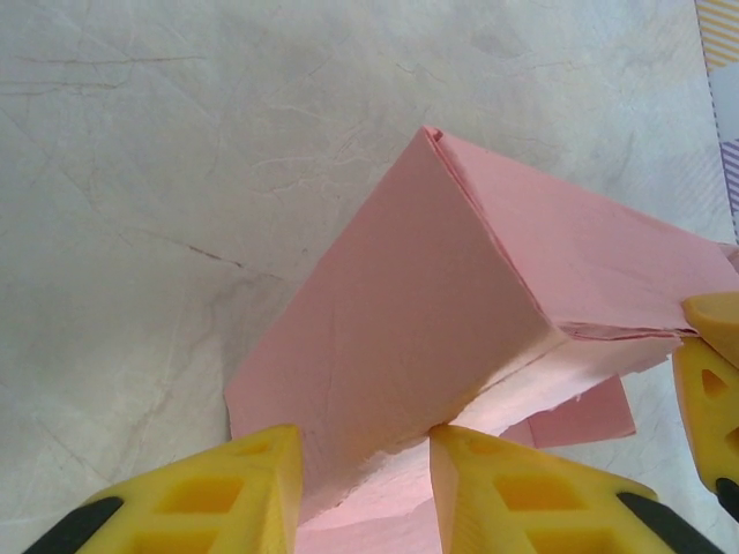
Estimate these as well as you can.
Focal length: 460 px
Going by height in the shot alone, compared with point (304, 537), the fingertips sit higher.
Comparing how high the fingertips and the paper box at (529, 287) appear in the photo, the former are lower.
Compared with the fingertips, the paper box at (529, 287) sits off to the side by 2.5cm to the right.
